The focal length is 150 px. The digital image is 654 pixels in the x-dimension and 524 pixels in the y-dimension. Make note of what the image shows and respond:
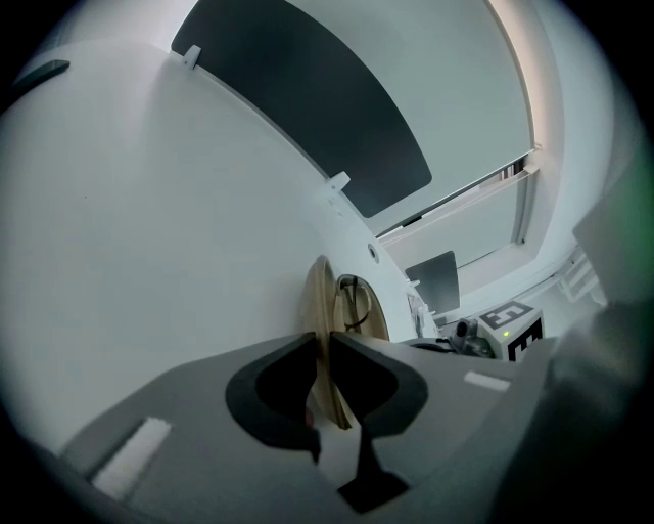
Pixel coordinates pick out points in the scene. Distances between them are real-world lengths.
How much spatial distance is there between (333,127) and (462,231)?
3.158 feet

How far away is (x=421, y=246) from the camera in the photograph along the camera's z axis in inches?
33.99

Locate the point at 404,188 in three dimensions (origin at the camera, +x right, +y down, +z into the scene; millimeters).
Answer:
(225, -202, 386)

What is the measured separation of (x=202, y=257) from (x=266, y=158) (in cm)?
21.5

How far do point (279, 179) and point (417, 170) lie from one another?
35.2cm

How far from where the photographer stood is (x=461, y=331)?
0.456 ft

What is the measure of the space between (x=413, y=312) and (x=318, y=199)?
0.562m

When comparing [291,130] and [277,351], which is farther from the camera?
[291,130]

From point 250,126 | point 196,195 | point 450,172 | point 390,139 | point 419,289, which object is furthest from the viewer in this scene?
point 419,289

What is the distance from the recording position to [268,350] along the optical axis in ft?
0.248

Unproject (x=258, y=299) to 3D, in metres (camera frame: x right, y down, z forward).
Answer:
(-0.063, 0.037, 0.139)

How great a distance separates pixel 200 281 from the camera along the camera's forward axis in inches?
4.12

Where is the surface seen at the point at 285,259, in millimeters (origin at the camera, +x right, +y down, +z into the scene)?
(-47, -1, 185)

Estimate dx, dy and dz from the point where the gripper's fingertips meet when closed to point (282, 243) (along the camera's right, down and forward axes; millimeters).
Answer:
(-61, -75, 82)

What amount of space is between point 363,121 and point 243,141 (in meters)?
0.260

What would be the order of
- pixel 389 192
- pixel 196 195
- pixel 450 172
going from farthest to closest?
pixel 450 172 → pixel 389 192 → pixel 196 195

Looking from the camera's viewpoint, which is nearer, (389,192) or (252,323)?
(252,323)

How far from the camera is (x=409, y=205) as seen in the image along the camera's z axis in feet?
2.025

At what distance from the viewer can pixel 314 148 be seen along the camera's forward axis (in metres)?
0.334

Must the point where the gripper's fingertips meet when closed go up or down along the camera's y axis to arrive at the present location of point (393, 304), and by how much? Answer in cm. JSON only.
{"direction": "down", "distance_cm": 7.8}

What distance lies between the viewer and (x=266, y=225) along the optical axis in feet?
0.596

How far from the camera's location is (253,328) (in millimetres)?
124

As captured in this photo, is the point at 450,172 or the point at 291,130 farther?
the point at 450,172

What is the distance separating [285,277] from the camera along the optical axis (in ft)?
0.572

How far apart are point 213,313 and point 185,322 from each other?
2.2cm

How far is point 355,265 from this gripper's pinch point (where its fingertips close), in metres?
0.228

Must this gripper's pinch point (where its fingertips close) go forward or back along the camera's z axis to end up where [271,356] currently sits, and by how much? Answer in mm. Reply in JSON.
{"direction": "back", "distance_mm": 40}
